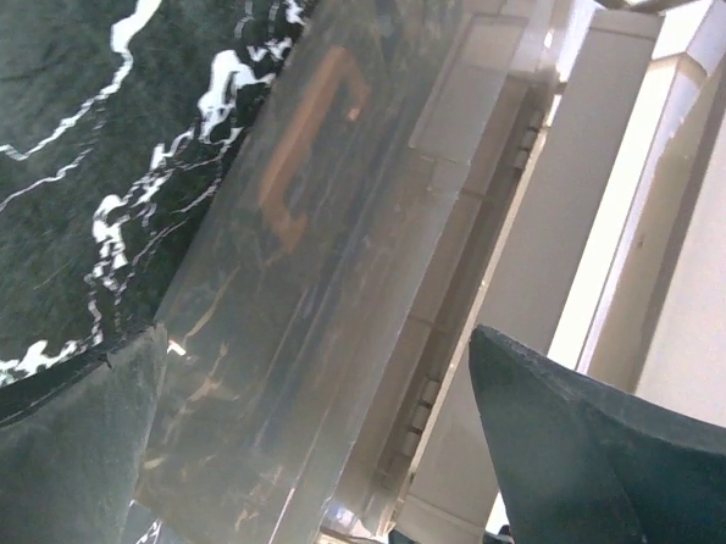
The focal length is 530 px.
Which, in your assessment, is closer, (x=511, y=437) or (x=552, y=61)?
(x=511, y=437)

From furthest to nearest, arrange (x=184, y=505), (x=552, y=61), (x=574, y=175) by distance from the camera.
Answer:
(x=552, y=61), (x=574, y=175), (x=184, y=505)

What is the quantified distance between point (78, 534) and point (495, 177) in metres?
0.405

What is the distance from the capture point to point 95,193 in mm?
175

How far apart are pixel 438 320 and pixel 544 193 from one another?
0.392 feet

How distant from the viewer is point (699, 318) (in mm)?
191

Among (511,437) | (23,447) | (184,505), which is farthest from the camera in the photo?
(184,505)

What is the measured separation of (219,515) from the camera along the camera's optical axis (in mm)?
195

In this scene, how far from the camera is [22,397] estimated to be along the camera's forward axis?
0.085 metres

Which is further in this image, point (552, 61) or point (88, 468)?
point (552, 61)

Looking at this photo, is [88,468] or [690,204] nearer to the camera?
[88,468]

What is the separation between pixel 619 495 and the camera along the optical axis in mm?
75

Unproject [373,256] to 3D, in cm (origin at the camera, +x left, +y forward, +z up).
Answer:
(-0.4, 20.8, 0.6)

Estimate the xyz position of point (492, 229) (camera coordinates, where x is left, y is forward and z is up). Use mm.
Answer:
(-101, 423, 33)

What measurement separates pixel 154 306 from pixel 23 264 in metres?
0.074

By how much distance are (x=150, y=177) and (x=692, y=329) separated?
0.672 ft

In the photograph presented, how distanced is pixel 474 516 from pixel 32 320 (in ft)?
0.813

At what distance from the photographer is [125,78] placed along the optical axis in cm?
17.1

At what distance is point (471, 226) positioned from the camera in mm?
430

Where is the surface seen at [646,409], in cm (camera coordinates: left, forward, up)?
(-4.6, 8.8, -2.2)

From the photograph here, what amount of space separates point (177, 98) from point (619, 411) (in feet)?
0.596

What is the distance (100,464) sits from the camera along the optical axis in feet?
0.328

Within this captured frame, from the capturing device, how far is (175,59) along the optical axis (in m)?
0.189
